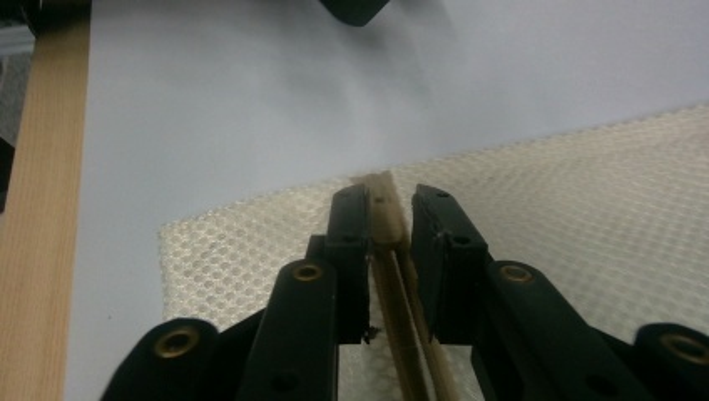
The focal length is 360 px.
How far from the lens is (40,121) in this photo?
18.6cm

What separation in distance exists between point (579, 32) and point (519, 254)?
119 mm

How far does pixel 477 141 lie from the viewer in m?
0.15

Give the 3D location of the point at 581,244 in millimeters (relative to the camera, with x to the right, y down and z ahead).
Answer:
(80, 16, 127)

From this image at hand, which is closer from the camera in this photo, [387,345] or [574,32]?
[387,345]

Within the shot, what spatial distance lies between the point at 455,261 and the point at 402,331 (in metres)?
0.03

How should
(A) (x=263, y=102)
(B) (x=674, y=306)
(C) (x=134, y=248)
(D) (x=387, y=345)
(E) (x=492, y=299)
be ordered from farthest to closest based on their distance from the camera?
(A) (x=263, y=102)
(C) (x=134, y=248)
(B) (x=674, y=306)
(D) (x=387, y=345)
(E) (x=492, y=299)

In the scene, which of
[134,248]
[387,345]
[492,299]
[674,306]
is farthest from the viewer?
[134,248]

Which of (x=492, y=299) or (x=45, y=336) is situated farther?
(x=45, y=336)

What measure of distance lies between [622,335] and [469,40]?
13.6 cm

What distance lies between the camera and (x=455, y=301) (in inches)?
2.89

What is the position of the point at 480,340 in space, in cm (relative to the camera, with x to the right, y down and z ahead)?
(2.5, 2.7, 7.0)

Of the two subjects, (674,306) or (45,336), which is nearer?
(674,306)

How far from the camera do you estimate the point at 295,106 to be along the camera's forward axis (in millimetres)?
163

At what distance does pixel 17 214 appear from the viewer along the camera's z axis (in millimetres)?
166

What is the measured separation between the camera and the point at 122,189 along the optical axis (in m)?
0.15

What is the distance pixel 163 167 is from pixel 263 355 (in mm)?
129

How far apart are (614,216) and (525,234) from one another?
0.03 metres

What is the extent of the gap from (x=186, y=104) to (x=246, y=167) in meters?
0.05

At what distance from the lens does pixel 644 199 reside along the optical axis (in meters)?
0.13

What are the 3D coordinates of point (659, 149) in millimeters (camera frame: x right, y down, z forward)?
(116, -19, 137)

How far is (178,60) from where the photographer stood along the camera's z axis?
0.578ft

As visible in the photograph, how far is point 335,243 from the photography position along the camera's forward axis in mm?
74
